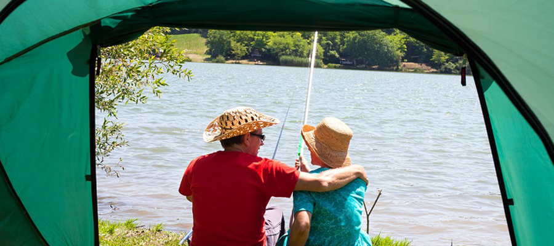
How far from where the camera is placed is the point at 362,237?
280 centimetres

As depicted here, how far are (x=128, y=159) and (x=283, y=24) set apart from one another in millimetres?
7258

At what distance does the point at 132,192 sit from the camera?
7.30m

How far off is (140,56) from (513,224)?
3630 mm

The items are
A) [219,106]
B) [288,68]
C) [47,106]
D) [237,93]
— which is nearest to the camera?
[47,106]

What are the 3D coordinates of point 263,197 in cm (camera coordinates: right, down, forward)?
(-7, 37, 269)

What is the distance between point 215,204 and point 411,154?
1046 cm

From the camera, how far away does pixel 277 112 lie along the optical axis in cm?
1862

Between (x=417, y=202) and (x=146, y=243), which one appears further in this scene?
(x=417, y=202)

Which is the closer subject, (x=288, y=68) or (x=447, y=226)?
(x=447, y=226)

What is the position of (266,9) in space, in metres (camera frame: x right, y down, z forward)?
(-0.06, -0.64, 3.07)

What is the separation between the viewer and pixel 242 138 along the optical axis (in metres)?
2.74

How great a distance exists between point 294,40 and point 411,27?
28.0ft

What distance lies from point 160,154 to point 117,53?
18.6 feet

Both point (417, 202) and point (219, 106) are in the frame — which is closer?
point (417, 202)

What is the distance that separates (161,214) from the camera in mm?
6215

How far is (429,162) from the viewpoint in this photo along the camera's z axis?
11.7 meters

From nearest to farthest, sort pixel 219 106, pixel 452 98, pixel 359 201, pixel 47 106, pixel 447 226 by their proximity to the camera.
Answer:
1. pixel 359 201
2. pixel 47 106
3. pixel 447 226
4. pixel 219 106
5. pixel 452 98

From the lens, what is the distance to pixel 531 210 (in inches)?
114

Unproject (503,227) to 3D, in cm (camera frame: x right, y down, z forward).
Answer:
(284, 131, 682)

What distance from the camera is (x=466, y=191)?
29.5 ft

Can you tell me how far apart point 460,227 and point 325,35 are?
41266 millimetres

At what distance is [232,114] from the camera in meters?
2.79
